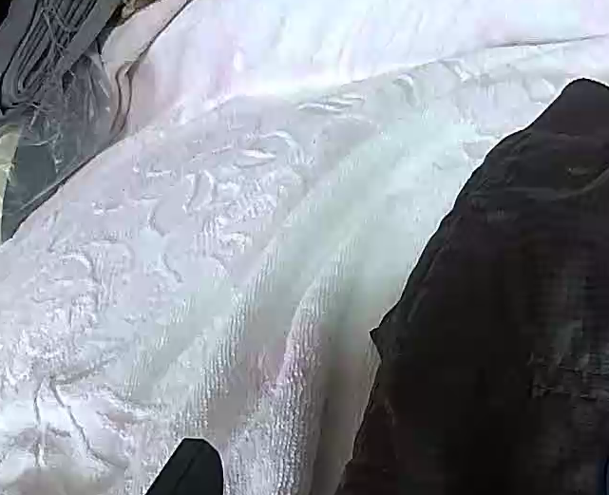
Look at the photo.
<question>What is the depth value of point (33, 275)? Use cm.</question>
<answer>36.7 cm</answer>
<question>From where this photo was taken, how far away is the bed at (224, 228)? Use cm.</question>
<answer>29.9 cm</answer>
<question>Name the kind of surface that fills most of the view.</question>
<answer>White fabric with a raised pattern</answer>
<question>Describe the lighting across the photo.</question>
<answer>The pale areas are very bright and partly washed out, while the right side is very dark.</answer>
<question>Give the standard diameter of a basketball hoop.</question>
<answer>18 inches (about 46 cm)</answer>
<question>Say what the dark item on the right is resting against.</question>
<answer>The dark item on the right is lying on the white textured fabric.</answer>
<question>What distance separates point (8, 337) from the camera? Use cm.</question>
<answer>32.5 cm</answer>
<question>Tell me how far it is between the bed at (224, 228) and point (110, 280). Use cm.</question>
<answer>7.5 cm</answer>
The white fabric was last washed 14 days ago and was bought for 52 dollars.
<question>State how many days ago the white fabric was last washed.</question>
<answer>The white fabric was last washed 14 days ago.</answer>
